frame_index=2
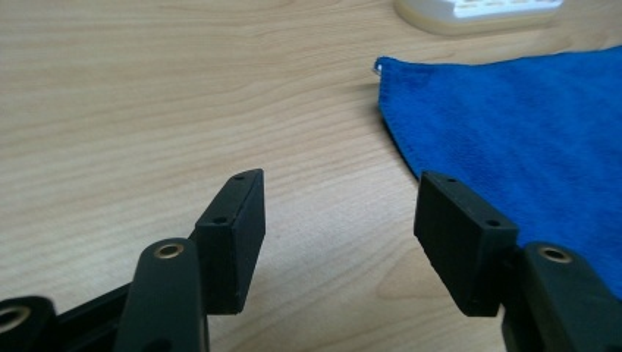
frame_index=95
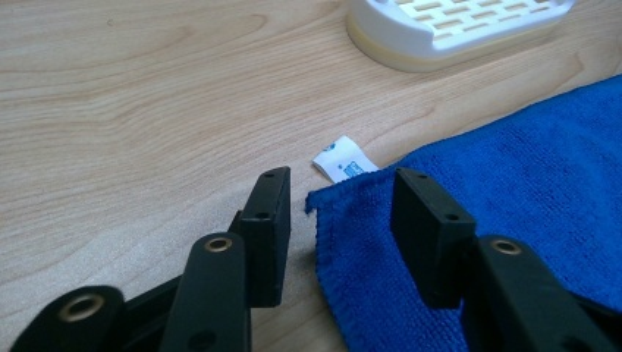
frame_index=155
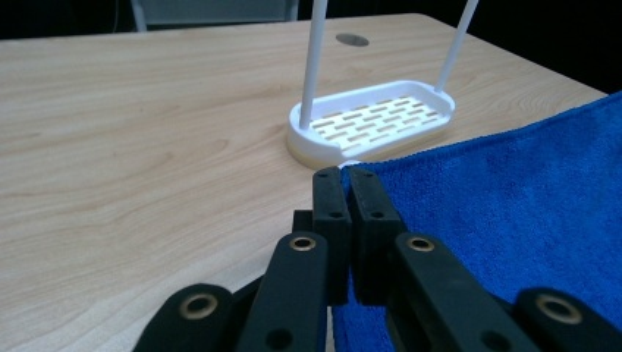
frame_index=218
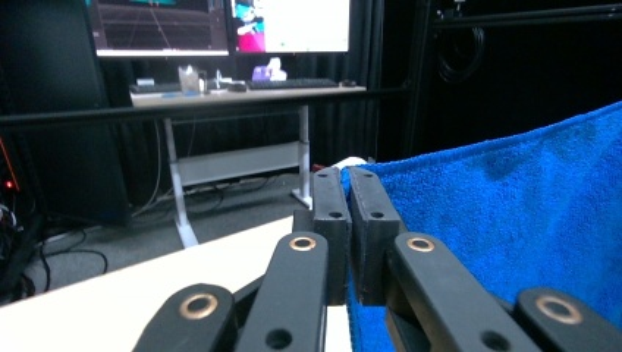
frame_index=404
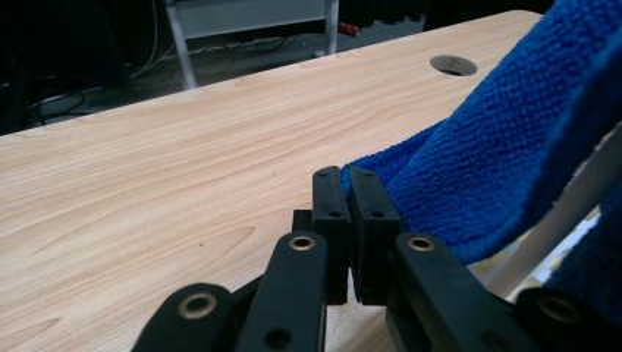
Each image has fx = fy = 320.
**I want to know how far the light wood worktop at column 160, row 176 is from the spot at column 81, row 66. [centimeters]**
141 cm

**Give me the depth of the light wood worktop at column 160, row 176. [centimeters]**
22 cm

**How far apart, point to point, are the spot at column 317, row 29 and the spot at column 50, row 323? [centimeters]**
213 cm

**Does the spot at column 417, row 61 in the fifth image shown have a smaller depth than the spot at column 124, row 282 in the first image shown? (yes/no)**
no

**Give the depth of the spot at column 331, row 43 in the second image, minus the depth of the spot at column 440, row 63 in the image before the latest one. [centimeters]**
-129 cm

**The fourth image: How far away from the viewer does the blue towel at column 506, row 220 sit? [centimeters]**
19 cm

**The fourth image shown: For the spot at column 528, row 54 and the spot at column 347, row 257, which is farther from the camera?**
the spot at column 528, row 54

